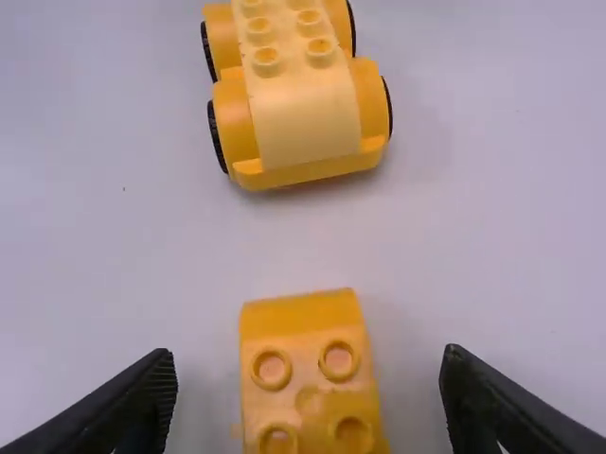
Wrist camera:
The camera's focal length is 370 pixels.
- Could you estimate how far the surface at (443, 394) is from the camera?
- 9.2 cm
- How far off is the small block at (307, 370) from whoever took this picture?
- 8.3 cm
- How far back from the lens is the surface at (57, 335)?
- 11.6 cm
- In this picture, how far from the camera is the surface at (398, 309)?
- 11.5 cm
- Give me the depth of the surface at (74, 61).
- 18.4 cm
- Not the pixel distance, the real one: how far is the surface at (57, 335) from the small block at (307, 370)?
- 8.6 cm
- need distance the surface at (74, 61) to the surface at (562, 75)
- 23.0 cm
